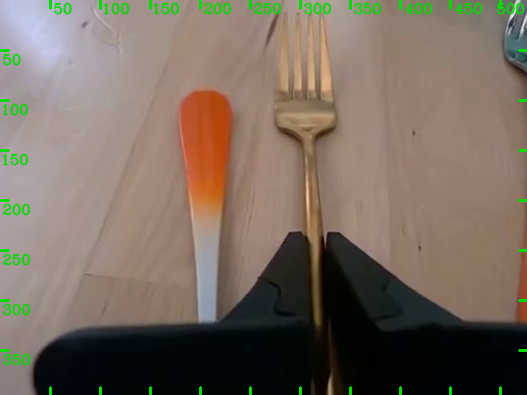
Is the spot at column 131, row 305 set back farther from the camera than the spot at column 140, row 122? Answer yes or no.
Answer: No.
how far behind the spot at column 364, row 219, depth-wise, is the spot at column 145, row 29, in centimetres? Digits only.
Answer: 4.5
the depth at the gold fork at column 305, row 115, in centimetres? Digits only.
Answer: 13.4
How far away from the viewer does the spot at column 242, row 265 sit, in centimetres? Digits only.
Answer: 11.0
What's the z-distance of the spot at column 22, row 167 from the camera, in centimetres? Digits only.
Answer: 12.8
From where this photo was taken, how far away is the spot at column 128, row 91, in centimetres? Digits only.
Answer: 14.4
